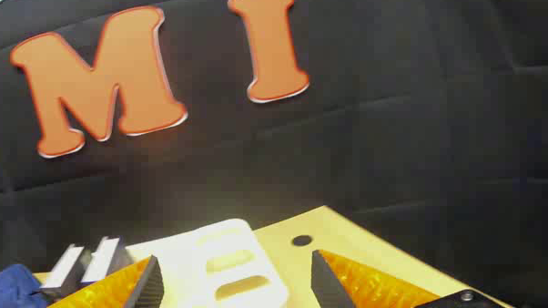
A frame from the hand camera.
**Question:** What depth would a depth sensor at the camera report for the white rack near (221,289), in centimeters? Use a full sentence.
**Answer:** The z-distance from the camera to the white rack near (221,289) is 37.9 centimetres.

**Question:** I'm trying to tell which is farther from the camera, the point at (197,248) or the point at (66,134). Use a full sentence.
**Answer:** Of the point at (197,248) and the point at (66,134), the one farther from the camera is the point at (66,134).

**Question:** How much distance separates the camera from the point at (407,135), in centimeters? Use a full sentence.
**Answer:** From where the picture was taken, the point at (407,135) is about 83.6 centimetres away.

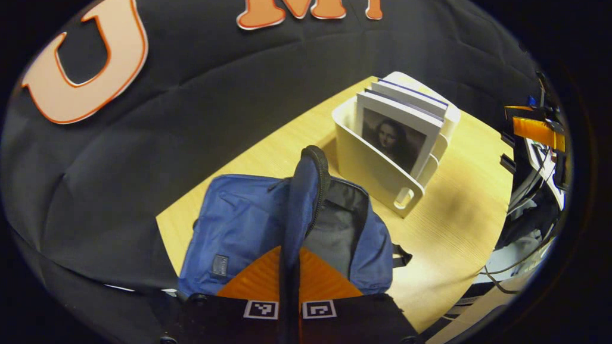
**Question:** What depth would a depth sensor at the camera report for the blue schoolbag near (242,234), in centimeters? Use a full sentence.
**Answer:** The z-distance from the camera to the blue schoolbag near (242,234) is 32.1 centimetres.

**Question:** I'm trying to tell which is farther from the camera, the point at (297,257) or the white bookshelf near (372,169). Use a full sentence.
**Answer:** Of the point at (297,257) and the white bookshelf near (372,169), the one farther from the camera is the white bookshelf near (372,169).

**Question:** How much distance separates the camera from the point at (301,93), in centimeters? Use a full sentence.
**Answer:** From where the picture was taken, the point at (301,93) is about 56.0 centimetres away.

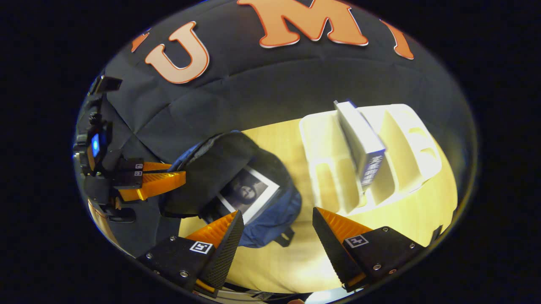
**Question:** What depth would a depth sensor at the camera report for the point at (328,80), in centimeters? Use a full sentence.
**Answer:** The z-distance from the camera to the point at (328,80) is 38.3 centimetres.

**Question:** I'm trying to tell which is farther from the camera, the point at (369,110) or the white bookshelf near (321,169). Use a full sentence.
**Answer:** Of the point at (369,110) and the white bookshelf near (321,169), the one farther from the camera is the white bookshelf near (321,169).

**Question:** How much distance separates the camera from the point at (251,237), in centimeters? Use a full sentence.
**Answer:** From where the picture was taken, the point at (251,237) is about 28.8 centimetres away.

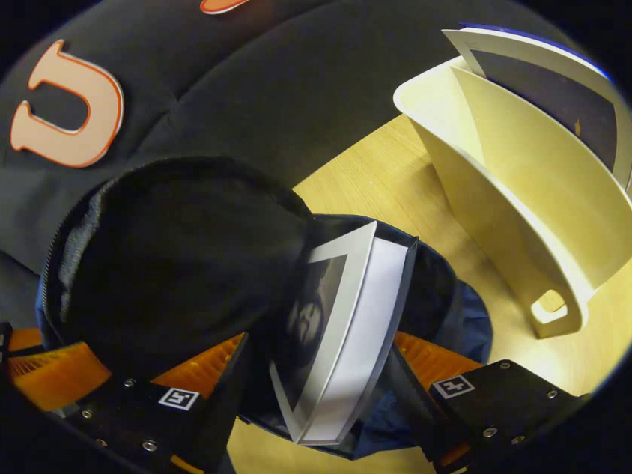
**Question:** What depth would a depth sensor at the camera report for the point at (381,343), in centimeters? Use a full sentence.
**Answer:** The z-distance from the camera to the point at (381,343) is 10.0 centimetres.

**Question:** I'm trying to tell which is farther from the camera, the point at (348,388) or the point at (209,128). Use a full sentence.
**Answer:** Of the point at (348,388) and the point at (209,128), the one farther from the camera is the point at (209,128).

**Question:** How much distance separates the camera from the point at (397,275), in centimeters? Use a full sentence.
**Answer:** From where the picture was taken, the point at (397,275) is about 10.8 centimetres away.

